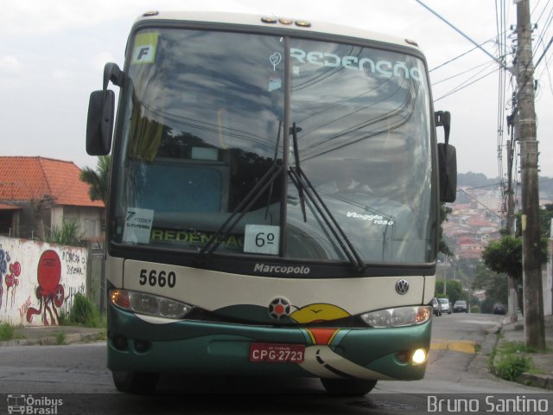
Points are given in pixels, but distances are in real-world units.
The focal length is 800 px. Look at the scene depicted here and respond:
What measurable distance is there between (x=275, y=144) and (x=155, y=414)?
7.41ft

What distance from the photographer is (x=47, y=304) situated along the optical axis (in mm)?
19969

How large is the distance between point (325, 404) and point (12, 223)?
3526cm

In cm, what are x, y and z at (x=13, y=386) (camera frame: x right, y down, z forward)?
(-244, 165, 743)

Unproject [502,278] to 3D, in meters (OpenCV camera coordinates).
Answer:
(20.37, 6.43, 72.19)

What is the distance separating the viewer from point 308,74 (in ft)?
20.5

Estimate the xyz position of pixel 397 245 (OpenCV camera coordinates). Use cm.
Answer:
(94, 30, 617)

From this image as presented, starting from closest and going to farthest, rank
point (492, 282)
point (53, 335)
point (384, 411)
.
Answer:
1. point (384, 411)
2. point (53, 335)
3. point (492, 282)

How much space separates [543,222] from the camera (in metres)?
50.2

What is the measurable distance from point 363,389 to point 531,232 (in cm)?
782

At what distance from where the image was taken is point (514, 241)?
27.2 metres

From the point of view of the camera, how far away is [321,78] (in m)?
6.30

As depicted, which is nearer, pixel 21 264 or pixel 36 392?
pixel 36 392

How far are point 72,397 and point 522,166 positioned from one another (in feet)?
33.6

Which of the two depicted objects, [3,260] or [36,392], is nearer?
[36,392]

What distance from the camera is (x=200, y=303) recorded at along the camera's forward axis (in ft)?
18.7

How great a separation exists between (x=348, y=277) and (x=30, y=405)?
273 centimetres

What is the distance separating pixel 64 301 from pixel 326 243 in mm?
16363

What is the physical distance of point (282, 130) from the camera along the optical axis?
604cm

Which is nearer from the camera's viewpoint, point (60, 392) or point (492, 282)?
point (60, 392)

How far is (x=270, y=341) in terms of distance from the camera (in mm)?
5719

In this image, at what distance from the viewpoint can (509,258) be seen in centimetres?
2714

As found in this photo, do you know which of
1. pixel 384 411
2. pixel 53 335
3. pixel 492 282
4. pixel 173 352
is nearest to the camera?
pixel 173 352
